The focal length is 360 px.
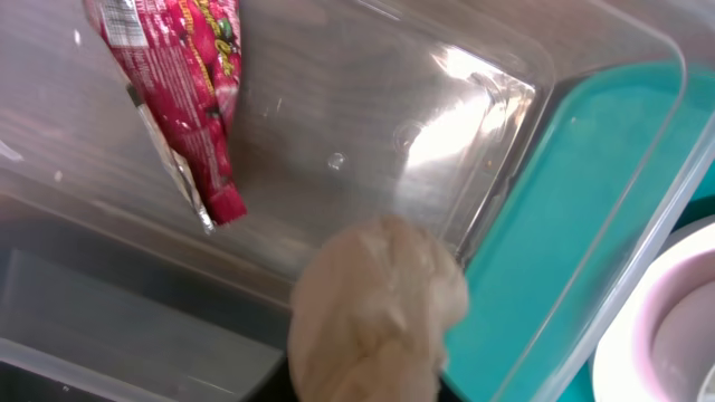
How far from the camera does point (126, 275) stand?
22.7 cm

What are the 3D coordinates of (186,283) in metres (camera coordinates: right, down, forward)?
(-0.109, 0.051, 0.227)

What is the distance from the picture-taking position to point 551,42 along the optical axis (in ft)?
0.620

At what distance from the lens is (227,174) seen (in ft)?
0.579

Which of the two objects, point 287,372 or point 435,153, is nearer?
point 287,372

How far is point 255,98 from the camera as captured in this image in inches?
7.87

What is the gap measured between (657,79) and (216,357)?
0.307 metres

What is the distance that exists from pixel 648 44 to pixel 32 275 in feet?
1.257

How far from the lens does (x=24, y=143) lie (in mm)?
207

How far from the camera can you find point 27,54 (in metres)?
0.195

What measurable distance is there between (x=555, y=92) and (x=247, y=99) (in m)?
0.165

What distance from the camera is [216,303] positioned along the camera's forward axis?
9.07 inches

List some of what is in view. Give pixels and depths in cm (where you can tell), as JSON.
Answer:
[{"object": "red wrapper", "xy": [180, 102], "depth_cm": 17.3}, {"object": "napkin", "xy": [380, 302]}]

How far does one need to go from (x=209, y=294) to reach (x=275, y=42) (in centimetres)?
15.6

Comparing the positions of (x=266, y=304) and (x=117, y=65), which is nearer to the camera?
(x=117, y=65)

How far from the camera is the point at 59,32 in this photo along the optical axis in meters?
0.192

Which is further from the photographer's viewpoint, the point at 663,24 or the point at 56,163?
the point at 56,163

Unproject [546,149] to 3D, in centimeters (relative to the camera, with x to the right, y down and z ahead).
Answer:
(10.5, -2.9, 20.1)
